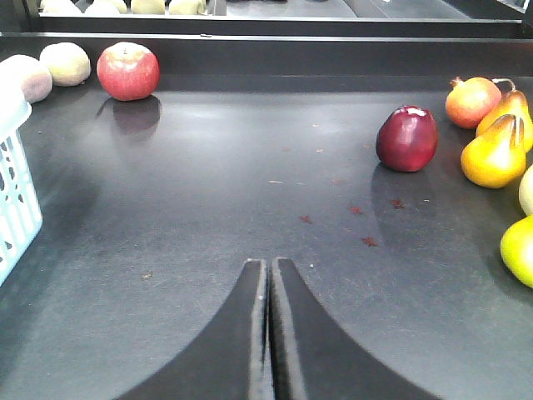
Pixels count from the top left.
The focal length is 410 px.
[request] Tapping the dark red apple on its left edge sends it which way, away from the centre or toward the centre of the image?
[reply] away from the centre
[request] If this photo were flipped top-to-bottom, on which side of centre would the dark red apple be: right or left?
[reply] right
